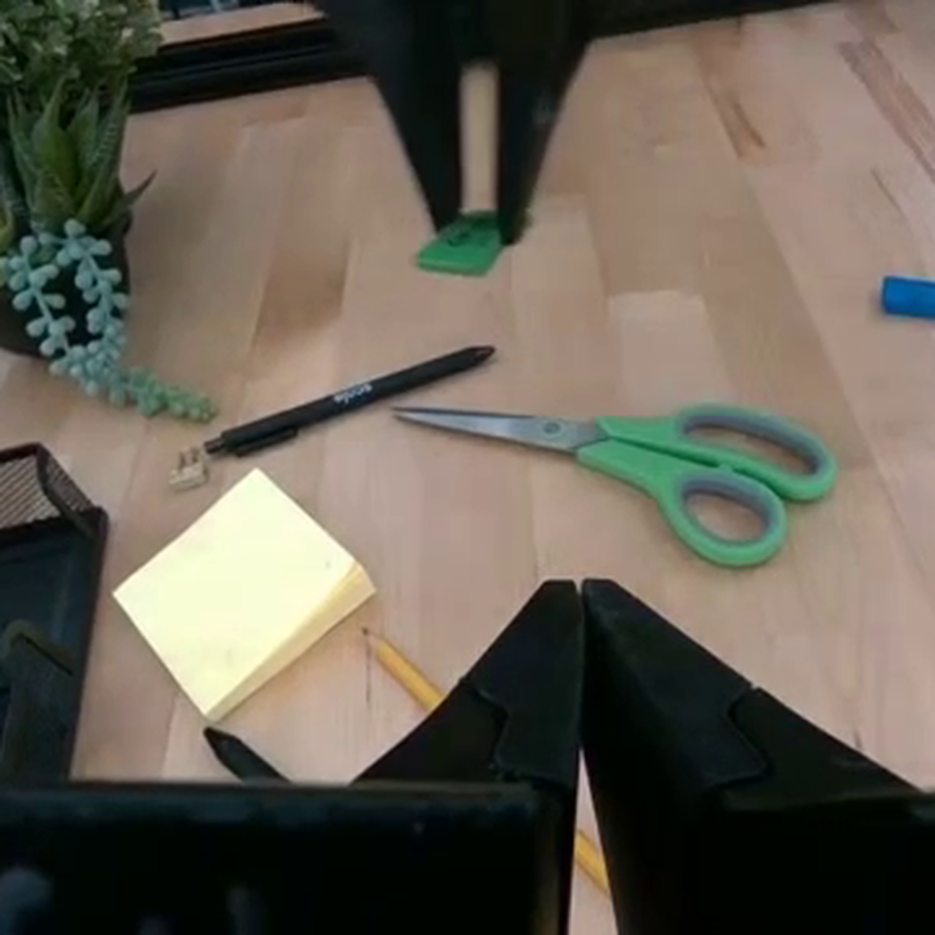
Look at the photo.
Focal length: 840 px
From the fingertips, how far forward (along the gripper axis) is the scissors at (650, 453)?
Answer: about 237 millimetres
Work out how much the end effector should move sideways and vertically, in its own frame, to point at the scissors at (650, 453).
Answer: right: 52 millimetres and down: 55 millimetres
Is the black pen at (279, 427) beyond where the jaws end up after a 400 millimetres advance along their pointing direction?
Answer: no
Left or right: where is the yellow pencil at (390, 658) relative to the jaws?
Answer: left
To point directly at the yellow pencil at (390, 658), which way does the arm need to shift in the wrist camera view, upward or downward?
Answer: down
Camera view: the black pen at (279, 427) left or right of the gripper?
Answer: left
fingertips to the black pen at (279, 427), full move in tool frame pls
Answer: left: 114 millimetres, down: 58 millimetres and forward: 281 millimetres
